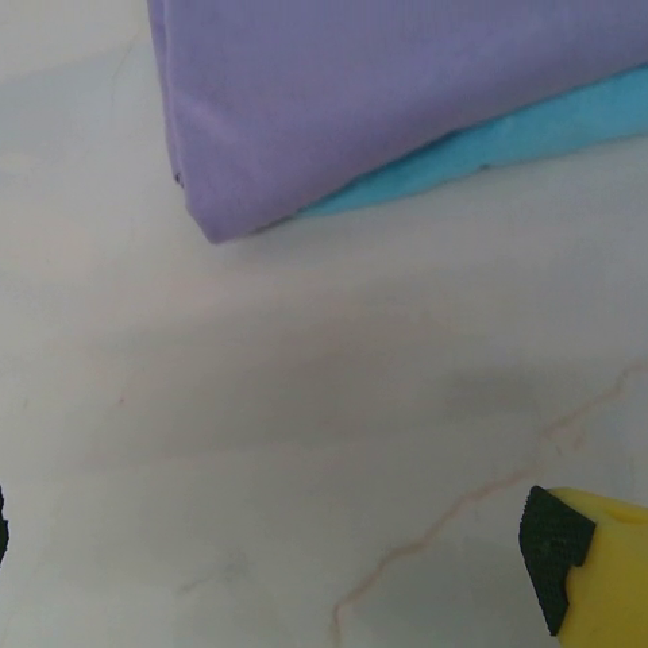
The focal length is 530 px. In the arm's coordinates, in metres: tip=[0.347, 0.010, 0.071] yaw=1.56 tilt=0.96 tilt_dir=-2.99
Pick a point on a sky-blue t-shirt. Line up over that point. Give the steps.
Sky-blue t-shirt: pixel (555, 128)
Going straight down, the gripper lands at: (309, 543)
Offset right in the image ≈ 0.086 m
Offset up in the image ≈ 0.120 m
Image right, in the arm's axes = (cos(yaw), sin(yaw)) = (cos(1.56), sin(1.56)) = (0.011, 1.000)
Image up, in the arm's axes = (-sin(yaw), cos(yaw)) = (-1.000, 0.011)
Move = offset right * image right + offset up * image up = 0.086 * (0.011, 1.000) + 0.120 * (-1.000, 0.011) = (-0.119, 0.087) m
Goal = tip + move = (0.347, 0.010) + (-0.119, 0.087) = (0.228, 0.097) m
Length of the move = sqrt((-0.119)^2 + 0.087^2) = 0.147 m
Lined up already (within 0.02 m)? 0.147 >= 0.02, so no
